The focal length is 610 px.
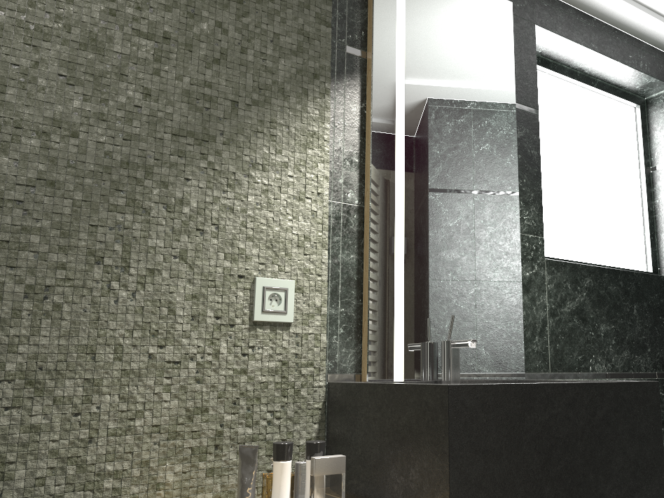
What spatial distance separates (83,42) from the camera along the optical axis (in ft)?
5.79

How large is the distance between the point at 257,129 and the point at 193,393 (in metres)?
0.80

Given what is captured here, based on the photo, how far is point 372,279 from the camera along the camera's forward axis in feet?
6.53

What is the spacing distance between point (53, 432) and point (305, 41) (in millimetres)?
1357

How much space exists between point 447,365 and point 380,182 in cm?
65

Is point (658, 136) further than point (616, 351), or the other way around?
point (658, 136)

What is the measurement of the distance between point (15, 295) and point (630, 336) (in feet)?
7.65

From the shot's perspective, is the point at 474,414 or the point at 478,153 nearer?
the point at 474,414

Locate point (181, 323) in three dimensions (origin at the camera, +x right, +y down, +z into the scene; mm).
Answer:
(-404, 203, 1755)

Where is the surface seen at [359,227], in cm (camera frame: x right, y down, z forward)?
(9, -7, 206)

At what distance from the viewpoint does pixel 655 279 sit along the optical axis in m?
2.75

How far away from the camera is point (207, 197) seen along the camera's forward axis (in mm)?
1843

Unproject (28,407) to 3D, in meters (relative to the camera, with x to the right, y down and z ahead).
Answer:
(-0.70, 0.37, 1.57)

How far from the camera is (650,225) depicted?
309 cm

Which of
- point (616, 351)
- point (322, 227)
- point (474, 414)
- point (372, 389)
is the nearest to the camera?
point (474, 414)

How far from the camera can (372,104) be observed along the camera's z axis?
6.91 feet

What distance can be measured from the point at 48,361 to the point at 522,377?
5.00 ft

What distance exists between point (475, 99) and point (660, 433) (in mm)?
1368

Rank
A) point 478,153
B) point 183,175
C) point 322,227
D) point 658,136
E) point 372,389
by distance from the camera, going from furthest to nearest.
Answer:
1. point 658,136
2. point 478,153
3. point 322,227
4. point 183,175
5. point 372,389

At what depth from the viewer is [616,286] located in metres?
2.61

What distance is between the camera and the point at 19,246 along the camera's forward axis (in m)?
1.62

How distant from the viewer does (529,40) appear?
260cm

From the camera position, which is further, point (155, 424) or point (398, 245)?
point (398, 245)
